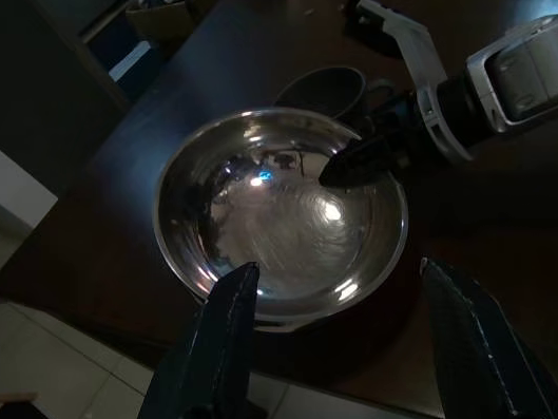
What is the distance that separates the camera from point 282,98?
1.484 ft

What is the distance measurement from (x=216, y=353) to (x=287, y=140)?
30.8cm

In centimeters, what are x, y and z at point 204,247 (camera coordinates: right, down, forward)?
(-6.1, 3.1, 35.4)

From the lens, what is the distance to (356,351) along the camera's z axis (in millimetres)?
338

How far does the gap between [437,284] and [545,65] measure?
0.726 feet

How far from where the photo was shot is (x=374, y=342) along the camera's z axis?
33.6 centimetres

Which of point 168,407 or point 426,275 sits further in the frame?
point 426,275

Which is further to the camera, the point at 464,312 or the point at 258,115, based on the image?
the point at 258,115

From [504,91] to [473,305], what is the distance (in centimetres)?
23.8

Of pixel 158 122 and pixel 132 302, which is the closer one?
pixel 132 302

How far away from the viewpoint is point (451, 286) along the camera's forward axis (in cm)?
9.3

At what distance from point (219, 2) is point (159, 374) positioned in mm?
907

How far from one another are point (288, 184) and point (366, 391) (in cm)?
17.6

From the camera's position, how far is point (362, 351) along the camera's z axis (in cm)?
33.6

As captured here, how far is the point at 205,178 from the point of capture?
36.9cm

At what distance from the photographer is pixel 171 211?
0.345 metres

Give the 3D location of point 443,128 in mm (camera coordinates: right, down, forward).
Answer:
(113, -56, 292)

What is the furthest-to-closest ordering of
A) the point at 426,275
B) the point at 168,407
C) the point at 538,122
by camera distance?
the point at 538,122, the point at 426,275, the point at 168,407

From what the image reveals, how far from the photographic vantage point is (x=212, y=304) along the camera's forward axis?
0.089 metres

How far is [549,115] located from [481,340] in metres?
0.251

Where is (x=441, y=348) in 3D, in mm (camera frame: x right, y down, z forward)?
(36, 31, 94)

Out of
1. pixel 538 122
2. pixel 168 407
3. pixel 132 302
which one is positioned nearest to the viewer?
pixel 168 407

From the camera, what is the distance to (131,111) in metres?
0.709
